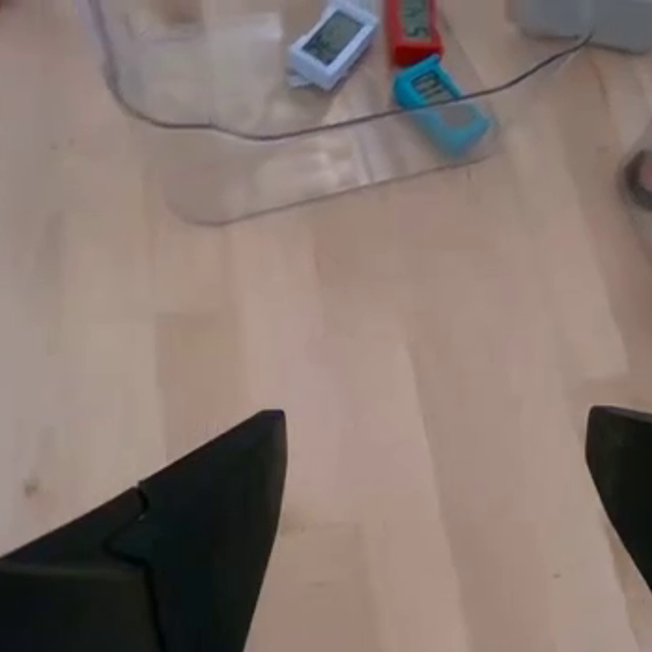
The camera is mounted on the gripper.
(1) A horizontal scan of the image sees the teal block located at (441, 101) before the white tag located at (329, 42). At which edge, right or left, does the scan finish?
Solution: Left.
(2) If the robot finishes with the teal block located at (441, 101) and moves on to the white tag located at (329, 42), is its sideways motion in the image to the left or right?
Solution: Left.
